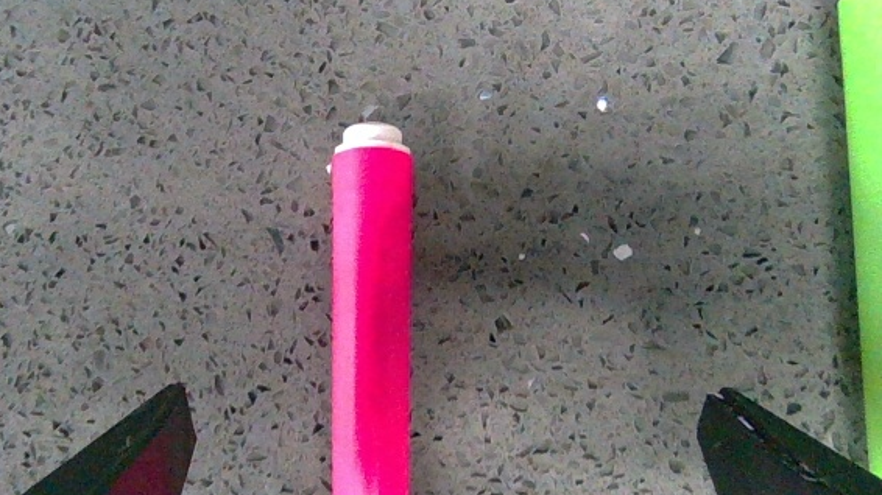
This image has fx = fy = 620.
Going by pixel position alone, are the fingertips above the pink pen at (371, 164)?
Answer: no
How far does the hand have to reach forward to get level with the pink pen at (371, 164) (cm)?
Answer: 3.3
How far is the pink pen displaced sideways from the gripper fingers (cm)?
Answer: left 1.0
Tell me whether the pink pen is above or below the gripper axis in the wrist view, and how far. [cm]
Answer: up 2.8
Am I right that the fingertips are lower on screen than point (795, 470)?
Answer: no
